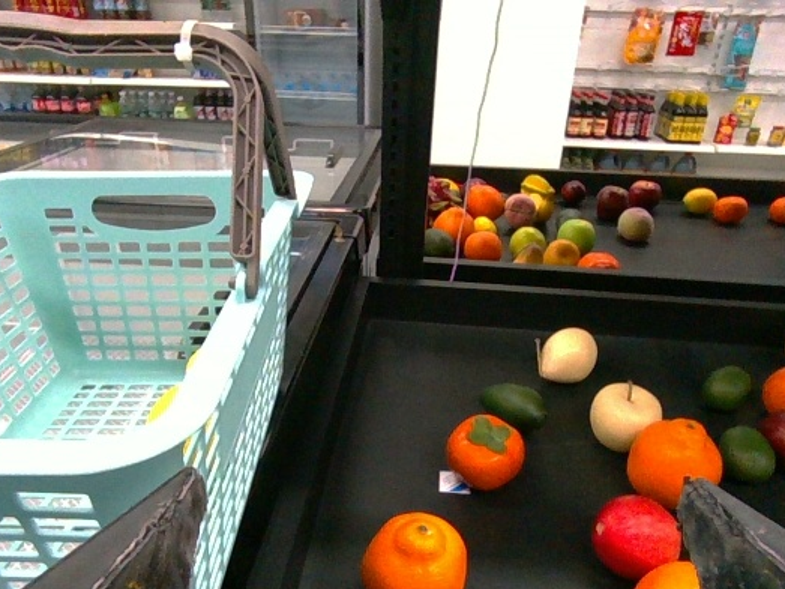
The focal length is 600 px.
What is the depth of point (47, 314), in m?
0.535
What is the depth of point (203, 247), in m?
0.515
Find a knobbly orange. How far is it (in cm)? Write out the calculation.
Position in the image: (415, 565)
Edge pixels: (360, 569), (467, 569)
Size in the image = 467 - 360 = 107 px
True size ~ 9.2 cm
Distance from the camera = focal length * true size / size in the image = 600 * 9.2 / 107 = 51.6 cm
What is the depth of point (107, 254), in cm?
51.8
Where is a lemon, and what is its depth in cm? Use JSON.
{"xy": [700, 200], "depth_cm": 157.0}
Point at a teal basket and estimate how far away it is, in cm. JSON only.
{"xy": [60, 346], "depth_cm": 55.1}
